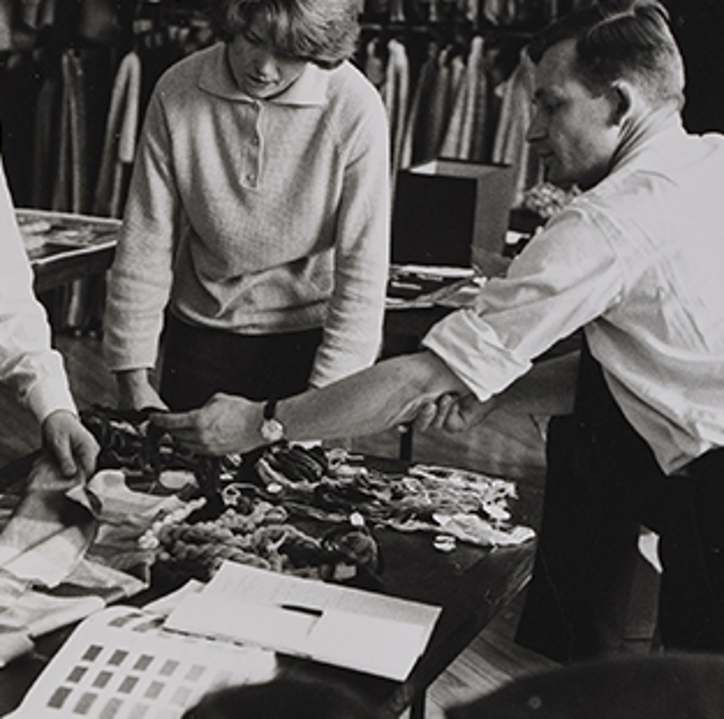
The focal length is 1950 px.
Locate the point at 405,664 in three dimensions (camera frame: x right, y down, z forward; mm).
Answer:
(52, 356, 2272)

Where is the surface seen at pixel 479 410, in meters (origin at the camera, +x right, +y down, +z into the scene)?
(0.18, 0.08, 2.98)

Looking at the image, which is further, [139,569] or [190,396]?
[190,396]

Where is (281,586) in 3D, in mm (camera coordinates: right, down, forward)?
(-103, 291, 2496)

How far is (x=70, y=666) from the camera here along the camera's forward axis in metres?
2.16

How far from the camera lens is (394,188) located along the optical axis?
17.3 ft

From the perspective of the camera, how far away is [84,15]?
283 inches

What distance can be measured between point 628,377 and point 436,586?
1.44 feet

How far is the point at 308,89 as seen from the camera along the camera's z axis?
3410 mm

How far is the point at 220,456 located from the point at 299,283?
669 mm

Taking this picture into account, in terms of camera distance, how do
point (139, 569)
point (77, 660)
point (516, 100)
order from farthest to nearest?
1. point (516, 100)
2. point (139, 569)
3. point (77, 660)

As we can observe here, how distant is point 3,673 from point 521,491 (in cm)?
120

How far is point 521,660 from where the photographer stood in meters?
4.30

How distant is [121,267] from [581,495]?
938 millimetres

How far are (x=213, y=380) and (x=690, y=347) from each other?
1.11 m

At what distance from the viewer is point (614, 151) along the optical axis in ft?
9.27

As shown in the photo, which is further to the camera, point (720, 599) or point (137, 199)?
point (137, 199)

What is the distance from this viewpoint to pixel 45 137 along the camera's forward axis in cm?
733

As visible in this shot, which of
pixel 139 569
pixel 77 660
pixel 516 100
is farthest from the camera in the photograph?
pixel 516 100

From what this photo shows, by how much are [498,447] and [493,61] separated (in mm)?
1518

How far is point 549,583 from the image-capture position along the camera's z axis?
3463 millimetres

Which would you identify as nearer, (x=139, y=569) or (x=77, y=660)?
(x=77, y=660)

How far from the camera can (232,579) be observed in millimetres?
2509
